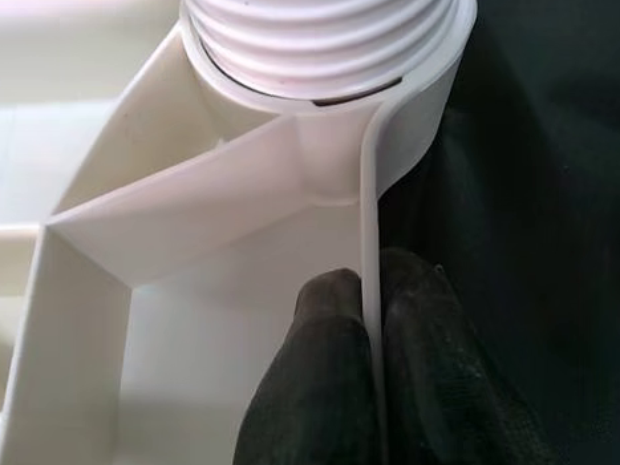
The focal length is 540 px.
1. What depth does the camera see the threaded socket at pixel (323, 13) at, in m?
Approximately 0.090 meters.
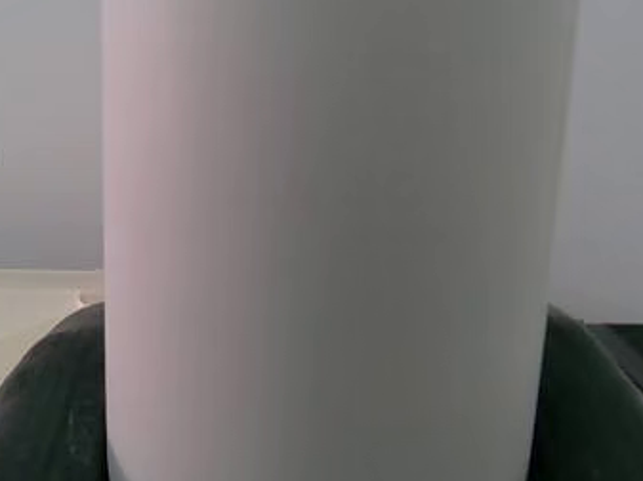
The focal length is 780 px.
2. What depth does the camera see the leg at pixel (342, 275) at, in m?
Approximately 0.057 meters.
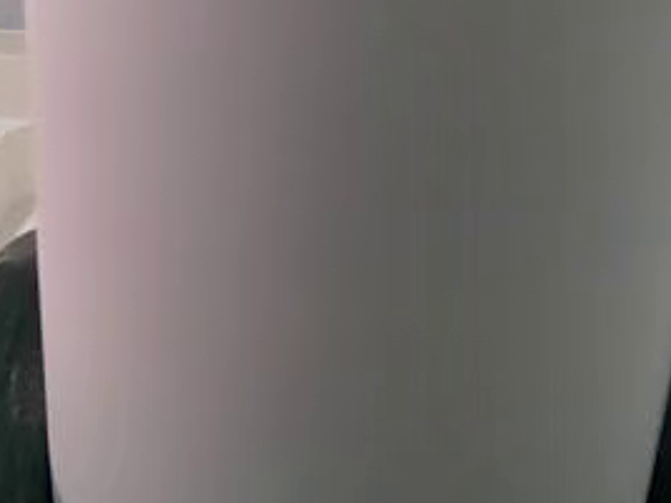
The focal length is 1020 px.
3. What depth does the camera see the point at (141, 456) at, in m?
Approximately 0.057 meters.
